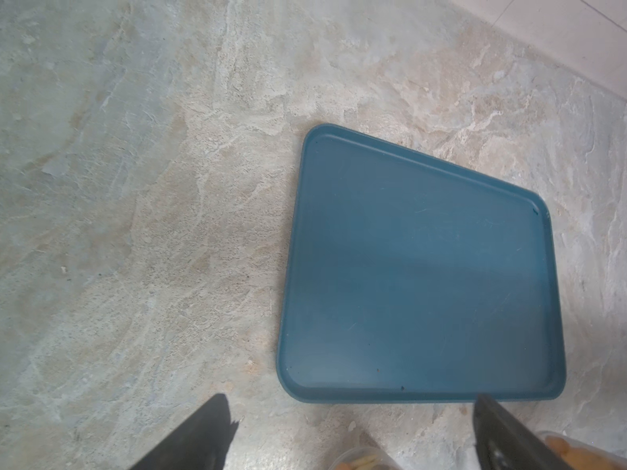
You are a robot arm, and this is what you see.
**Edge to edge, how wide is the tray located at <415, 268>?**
26.8 centimetres

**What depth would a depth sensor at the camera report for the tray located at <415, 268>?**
30.2 centimetres

